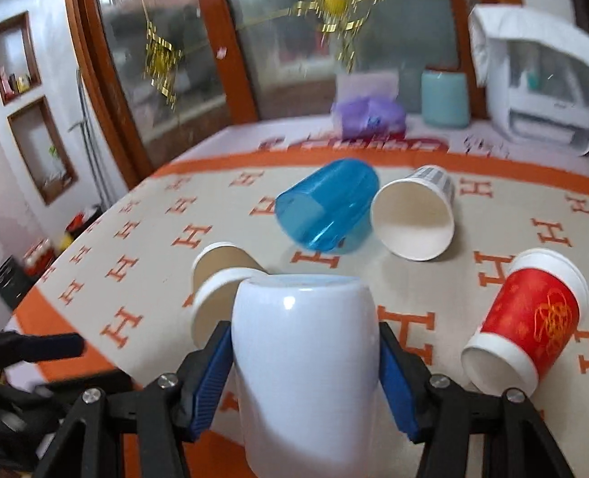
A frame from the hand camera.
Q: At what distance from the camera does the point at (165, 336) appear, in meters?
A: 0.215 m
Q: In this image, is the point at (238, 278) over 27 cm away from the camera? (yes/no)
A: no
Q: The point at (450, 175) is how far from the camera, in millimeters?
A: 329 mm
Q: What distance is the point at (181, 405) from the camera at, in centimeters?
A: 6.6 cm
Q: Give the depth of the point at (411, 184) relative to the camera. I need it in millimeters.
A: 198 mm
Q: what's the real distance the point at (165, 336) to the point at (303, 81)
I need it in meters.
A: 0.726 m
